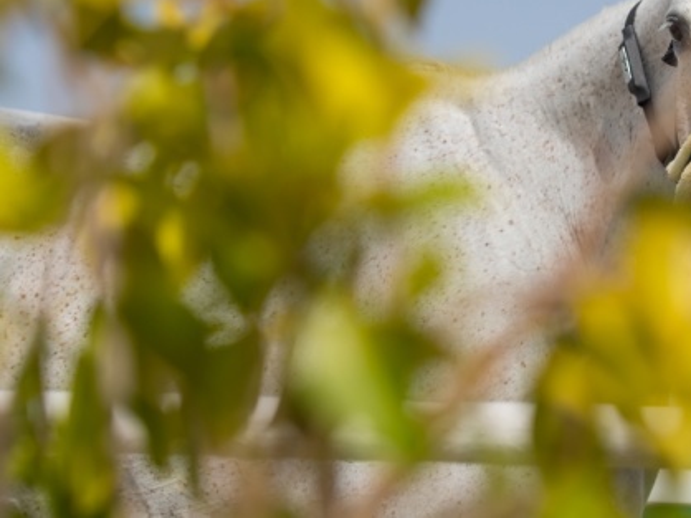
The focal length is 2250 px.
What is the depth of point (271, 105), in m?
0.592
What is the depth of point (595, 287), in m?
0.590
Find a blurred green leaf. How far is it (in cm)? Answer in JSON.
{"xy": [361, 374], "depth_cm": 57.1}
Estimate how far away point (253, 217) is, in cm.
59.8
